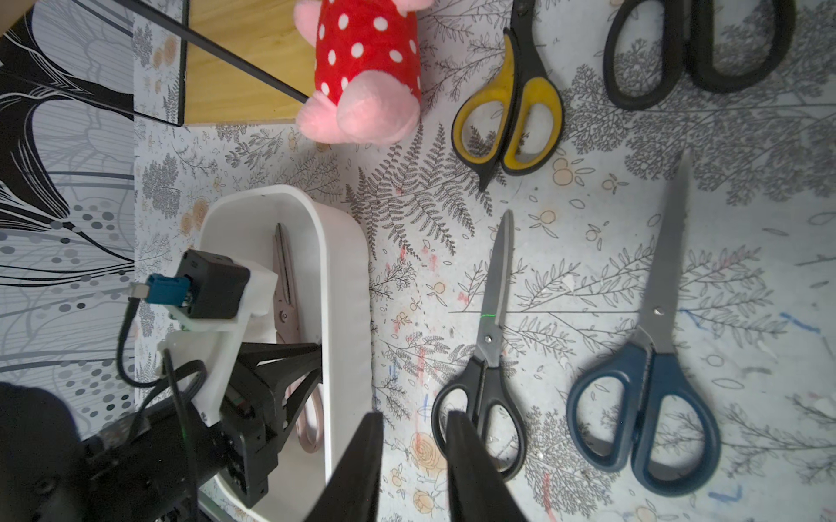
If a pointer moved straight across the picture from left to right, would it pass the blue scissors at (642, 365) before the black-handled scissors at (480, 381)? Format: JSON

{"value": "no"}

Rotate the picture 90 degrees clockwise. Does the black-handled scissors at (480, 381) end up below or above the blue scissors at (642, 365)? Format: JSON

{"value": "above"}

